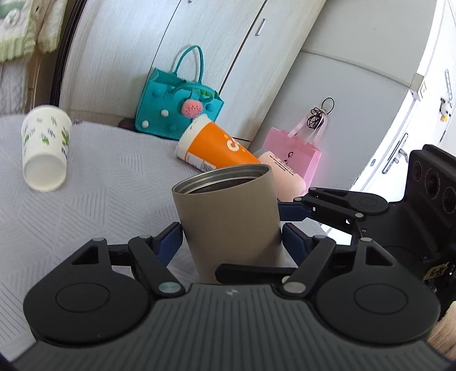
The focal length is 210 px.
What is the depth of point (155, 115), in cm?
67.3
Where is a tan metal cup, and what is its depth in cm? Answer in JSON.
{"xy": [228, 219], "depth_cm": 11.8}
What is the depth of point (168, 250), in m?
0.114
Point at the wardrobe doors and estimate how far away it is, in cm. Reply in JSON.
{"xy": [256, 42], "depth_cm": 84.8}
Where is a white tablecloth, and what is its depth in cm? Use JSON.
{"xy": [99, 199], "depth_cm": 19.6}
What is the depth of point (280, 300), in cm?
5.3
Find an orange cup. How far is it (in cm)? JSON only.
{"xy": [216, 145], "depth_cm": 31.0}
